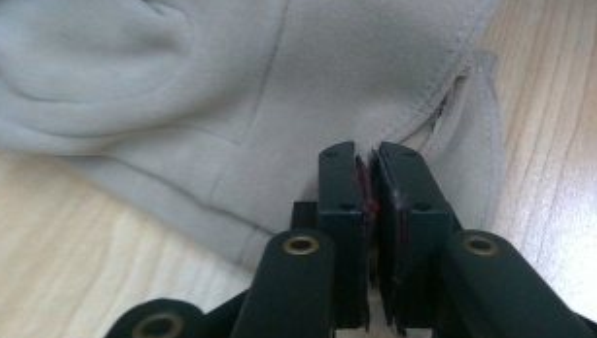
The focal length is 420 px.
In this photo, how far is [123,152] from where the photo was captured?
0.135 meters

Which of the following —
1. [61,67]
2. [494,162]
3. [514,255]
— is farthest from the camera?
[61,67]

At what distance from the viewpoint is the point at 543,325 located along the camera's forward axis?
0.176ft

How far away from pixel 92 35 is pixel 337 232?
3.78 inches

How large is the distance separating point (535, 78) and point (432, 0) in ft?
0.163

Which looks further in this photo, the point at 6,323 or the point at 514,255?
the point at 6,323

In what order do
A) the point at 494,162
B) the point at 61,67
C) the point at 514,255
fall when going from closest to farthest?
1. the point at 514,255
2. the point at 494,162
3. the point at 61,67

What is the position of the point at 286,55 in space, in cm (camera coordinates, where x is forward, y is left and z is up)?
(11.3, 0.3, 3.1)

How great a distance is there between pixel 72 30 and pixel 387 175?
0.331ft

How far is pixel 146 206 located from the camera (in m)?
0.135

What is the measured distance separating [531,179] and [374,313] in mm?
59

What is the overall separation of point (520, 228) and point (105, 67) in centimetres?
12.5

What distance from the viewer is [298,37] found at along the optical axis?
110 mm

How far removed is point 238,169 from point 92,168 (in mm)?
62

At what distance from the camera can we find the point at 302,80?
0.378 feet

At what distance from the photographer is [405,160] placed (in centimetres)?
9.2

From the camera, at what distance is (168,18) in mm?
121

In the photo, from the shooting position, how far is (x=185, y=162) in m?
0.125

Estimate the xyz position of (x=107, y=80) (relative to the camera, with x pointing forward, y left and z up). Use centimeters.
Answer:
(12.4, 5.5, 2.6)

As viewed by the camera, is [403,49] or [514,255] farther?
[403,49]

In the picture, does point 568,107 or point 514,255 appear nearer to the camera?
point 514,255

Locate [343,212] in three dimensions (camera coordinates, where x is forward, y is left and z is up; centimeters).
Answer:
(7.7, -0.8, -0.8)

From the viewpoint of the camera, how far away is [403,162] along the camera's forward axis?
0.091 m
